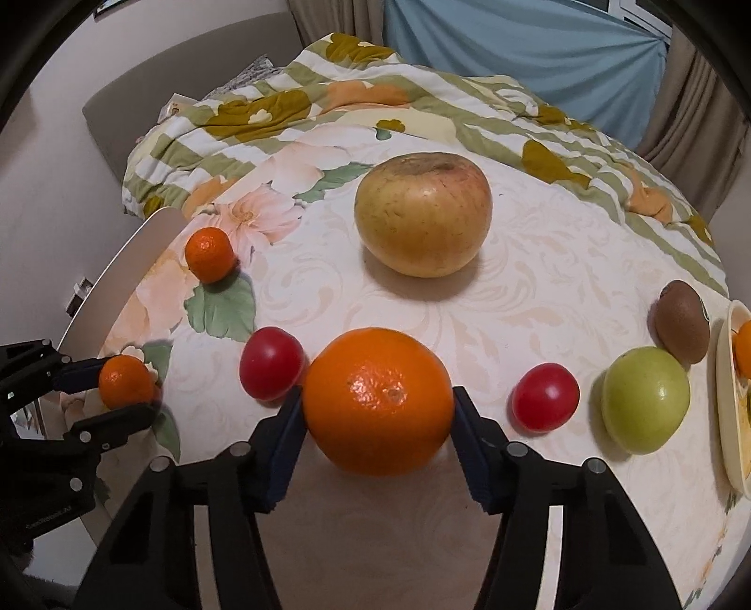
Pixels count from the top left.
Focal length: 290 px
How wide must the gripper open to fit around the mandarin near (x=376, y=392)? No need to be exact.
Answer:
Looks like 55mm.
